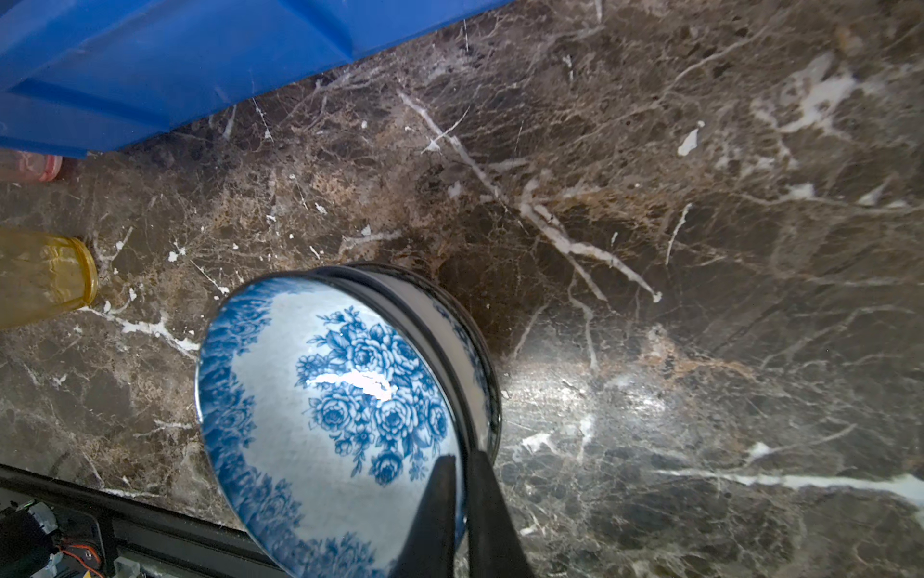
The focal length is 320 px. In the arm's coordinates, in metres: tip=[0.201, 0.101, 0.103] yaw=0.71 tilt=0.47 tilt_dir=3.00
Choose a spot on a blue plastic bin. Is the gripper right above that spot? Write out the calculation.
Blue plastic bin: pixel (113, 71)
Where the gripper would land: (511, 360)
Error right in the picture ~ -0.189 m
Error up in the picture ~ 0.142 m
Picture right, in the arm's axes = (cos(yaw), sin(yaw)) = (cos(0.71), sin(0.71)) = (0.758, 0.652)
Picture up, in the arm's axes = (-sin(yaw), cos(yaw)) = (-0.652, 0.758)
Move = error right * picture right + error up * picture up = -0.189 * (0.758, 0.652) + 0.142 * (-0.652, 0.758) = (-0.236, -0.016) m
Goal = tip + move = (0.201, 0.101) + (-0.236, -0.016) = (-0.035, 0.085) m
Distance to move = sqrt((-0.236)**2 + (-0.016)**2) = 0.237 m
Lined up (within 0.02 m)? 0.237 >= 0.02, so no
